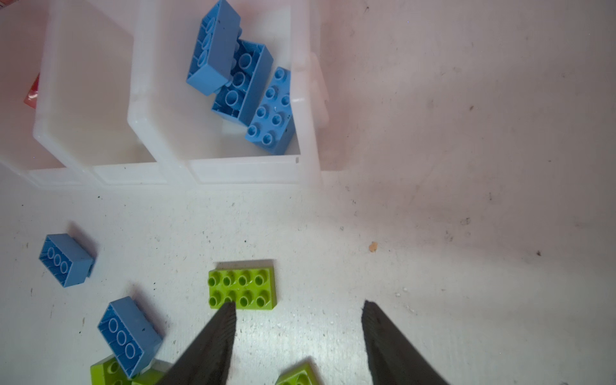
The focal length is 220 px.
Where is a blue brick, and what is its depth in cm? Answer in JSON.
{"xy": [133, 340], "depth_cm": 21.6}
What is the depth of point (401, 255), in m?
0.160
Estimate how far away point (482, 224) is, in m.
0.146
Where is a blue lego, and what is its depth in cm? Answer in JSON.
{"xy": [65, 258], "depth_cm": 25.9}
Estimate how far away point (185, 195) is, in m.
0.231
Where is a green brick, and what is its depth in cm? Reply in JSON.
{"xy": [247, 286], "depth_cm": 18.8}
